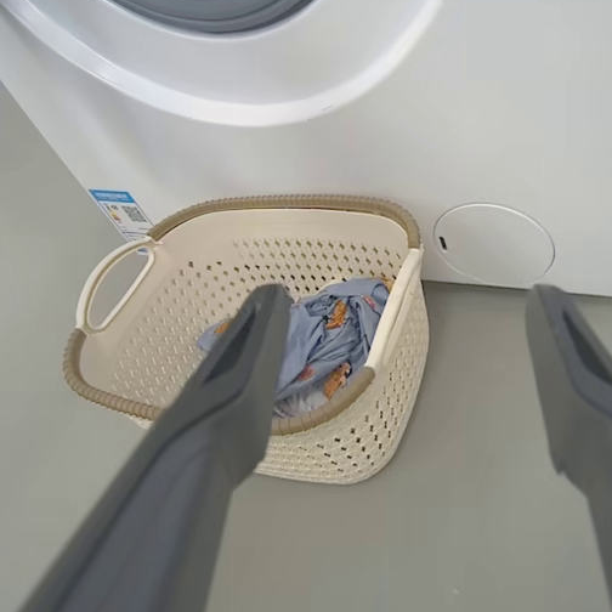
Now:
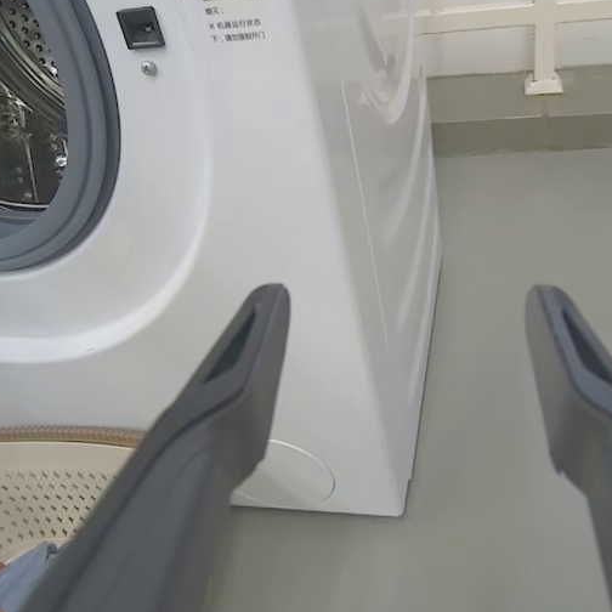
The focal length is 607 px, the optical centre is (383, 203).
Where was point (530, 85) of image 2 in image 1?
out of view
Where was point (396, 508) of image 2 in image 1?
out of view
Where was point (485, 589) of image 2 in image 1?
out of view
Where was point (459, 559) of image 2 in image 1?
out of view
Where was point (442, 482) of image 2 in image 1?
out of view
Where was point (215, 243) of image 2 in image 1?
out of view
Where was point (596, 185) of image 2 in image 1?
out of view
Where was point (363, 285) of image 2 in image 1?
out of view
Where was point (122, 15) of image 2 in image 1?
out of view
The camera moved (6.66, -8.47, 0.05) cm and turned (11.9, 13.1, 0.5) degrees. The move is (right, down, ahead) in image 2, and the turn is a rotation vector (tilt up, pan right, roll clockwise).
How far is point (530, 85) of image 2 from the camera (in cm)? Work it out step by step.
Same point in image 1: out of view, so can't triangulate
Estimated depth ≈ 112.9 cm
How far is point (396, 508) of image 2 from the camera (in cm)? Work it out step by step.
Same point in image 1: out of view, so can't triangulate
Estimated depth ≈ 51.1 cm
